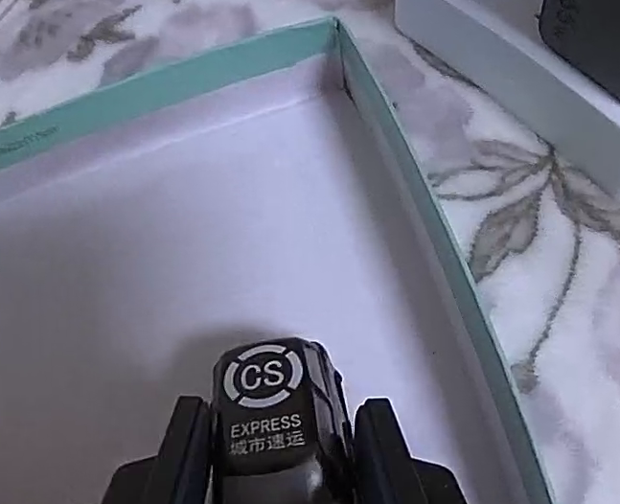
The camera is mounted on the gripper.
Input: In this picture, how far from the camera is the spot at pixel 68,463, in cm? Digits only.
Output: 15.0
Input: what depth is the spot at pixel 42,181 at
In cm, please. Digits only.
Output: 19.4
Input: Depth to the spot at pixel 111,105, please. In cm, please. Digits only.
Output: 18.1
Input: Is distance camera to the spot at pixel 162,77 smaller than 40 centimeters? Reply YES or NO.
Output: YES
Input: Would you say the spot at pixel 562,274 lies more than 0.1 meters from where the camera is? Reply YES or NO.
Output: YES
